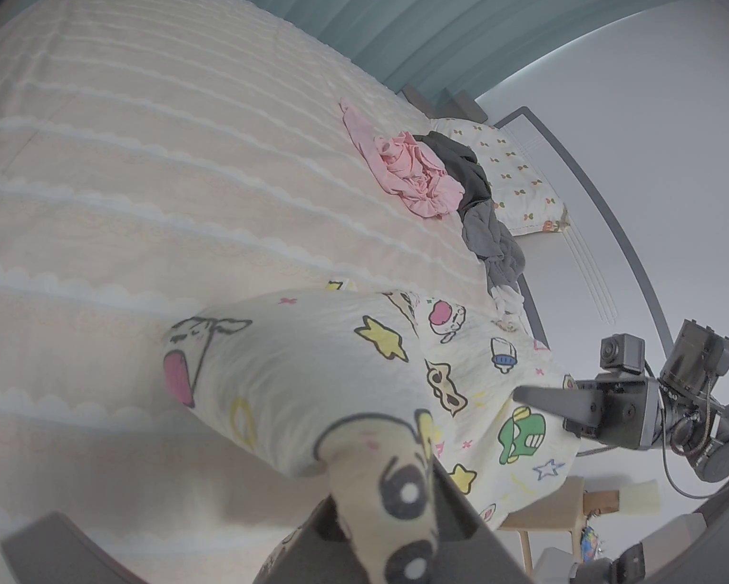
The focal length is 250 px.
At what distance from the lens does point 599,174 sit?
0.676m

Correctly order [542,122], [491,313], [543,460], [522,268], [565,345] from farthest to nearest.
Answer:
[542,122] → [565,345] → [522,268] → [491,313] → [543,460]

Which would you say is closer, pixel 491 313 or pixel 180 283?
pixel 180 283

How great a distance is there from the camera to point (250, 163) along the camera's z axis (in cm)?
26.0

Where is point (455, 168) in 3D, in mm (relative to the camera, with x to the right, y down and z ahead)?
(218, -314, 559)

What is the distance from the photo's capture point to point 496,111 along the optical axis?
3.654ft

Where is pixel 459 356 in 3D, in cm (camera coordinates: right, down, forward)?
(7.7, 5.2, 18.7)

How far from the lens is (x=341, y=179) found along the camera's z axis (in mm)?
362

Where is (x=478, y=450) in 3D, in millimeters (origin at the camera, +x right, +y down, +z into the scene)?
(80, 114, 143)

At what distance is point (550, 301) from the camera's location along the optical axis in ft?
2.498

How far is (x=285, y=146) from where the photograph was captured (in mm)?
312

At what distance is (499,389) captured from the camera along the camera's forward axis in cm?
15.8

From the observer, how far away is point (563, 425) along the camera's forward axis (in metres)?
0.137

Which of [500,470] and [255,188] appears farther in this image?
[255,188]

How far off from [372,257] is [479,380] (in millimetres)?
208

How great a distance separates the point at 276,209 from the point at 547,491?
37.6cm

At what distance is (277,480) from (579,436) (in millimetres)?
238

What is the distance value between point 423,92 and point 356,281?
161.2 centimetres

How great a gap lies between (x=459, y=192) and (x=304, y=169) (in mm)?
368

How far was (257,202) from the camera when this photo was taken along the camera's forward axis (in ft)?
0.799

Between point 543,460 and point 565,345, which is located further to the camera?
point 565,345

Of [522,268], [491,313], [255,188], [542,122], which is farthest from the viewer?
[542,122]

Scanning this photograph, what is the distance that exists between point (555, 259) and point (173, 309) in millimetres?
1065
